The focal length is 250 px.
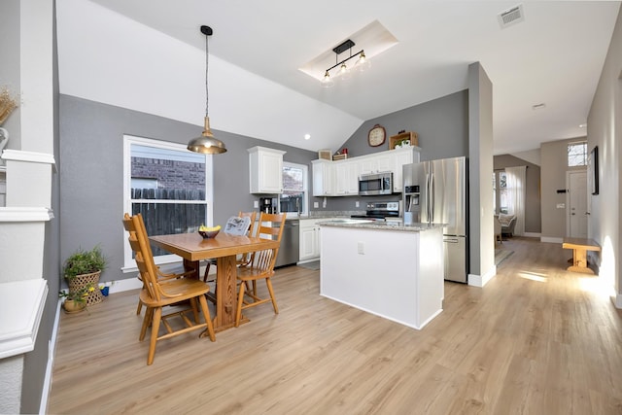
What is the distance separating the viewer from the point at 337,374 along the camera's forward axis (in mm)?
1680

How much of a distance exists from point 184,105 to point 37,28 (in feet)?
6.90

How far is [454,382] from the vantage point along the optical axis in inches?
63.0

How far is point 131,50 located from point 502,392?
455cm

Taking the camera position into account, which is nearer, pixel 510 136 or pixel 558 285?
pixel 558 285

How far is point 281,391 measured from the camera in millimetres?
1536

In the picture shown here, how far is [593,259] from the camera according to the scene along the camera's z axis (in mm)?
4637

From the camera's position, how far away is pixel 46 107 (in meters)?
1.66

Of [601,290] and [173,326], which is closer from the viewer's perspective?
[173,326]

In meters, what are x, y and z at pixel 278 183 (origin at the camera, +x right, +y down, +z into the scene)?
(-0.63, -0.47, 4.85)

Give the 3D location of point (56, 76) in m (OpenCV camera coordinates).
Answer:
(-2.59, -1.34, 2.56)

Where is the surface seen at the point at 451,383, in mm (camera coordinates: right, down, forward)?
(889, 1114, 1592)

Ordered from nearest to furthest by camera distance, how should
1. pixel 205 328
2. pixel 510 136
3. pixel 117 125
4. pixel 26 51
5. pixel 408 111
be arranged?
1. pixel 26 51
2. pixel 205 328
3. pixel 117 125
4. pixel 408 111
5. pixel 510 136

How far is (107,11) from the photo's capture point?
249 centimetres

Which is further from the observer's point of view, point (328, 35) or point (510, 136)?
point (510, 136)

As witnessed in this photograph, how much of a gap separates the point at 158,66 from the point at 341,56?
2.38 m

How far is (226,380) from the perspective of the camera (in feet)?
5.36

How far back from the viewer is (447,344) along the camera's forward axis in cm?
203

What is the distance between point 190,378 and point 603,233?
5.69 metres

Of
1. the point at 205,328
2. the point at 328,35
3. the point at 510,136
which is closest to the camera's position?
the point at 205,328

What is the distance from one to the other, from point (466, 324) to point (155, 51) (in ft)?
14.7

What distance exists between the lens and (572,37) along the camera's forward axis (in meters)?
2.91

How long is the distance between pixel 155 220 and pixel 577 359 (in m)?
4.80
